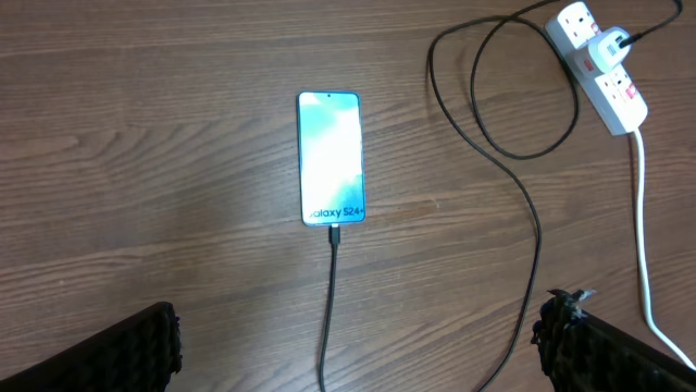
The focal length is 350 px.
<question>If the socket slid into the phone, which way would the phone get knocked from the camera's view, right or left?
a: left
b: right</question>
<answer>a</answer>
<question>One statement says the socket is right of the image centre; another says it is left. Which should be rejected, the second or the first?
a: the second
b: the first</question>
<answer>a</answer>
